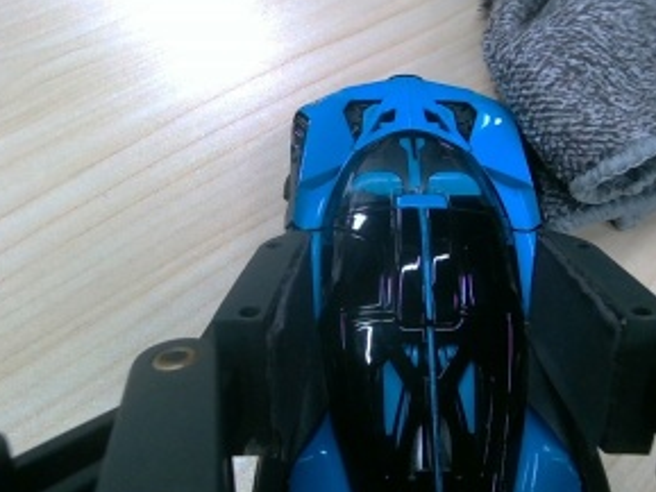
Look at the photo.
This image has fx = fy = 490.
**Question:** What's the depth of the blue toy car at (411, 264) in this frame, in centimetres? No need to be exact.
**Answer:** I'd estimate 9 cm.

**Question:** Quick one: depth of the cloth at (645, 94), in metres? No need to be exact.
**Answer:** The camera is 0.12 m from the cloth at (645, 94).

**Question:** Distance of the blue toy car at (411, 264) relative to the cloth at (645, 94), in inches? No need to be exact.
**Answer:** That's roughly 4 in.

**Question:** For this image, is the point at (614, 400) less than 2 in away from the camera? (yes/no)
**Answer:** No

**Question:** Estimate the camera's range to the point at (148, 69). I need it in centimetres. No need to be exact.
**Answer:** Around 19 cm.

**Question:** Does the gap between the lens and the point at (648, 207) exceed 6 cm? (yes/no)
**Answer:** Yes

